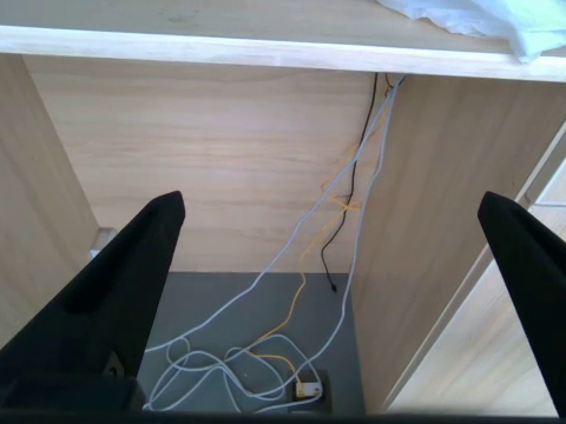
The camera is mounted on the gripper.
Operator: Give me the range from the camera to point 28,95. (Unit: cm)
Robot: 84.7 cm.
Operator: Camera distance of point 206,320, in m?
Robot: 1.202 m.
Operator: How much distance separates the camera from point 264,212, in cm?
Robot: 112.0 cm.
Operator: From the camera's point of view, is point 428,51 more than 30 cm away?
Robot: Nope.
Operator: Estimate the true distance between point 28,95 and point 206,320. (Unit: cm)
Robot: 72.6 cm.
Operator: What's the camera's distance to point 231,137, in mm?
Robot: 944 mm.
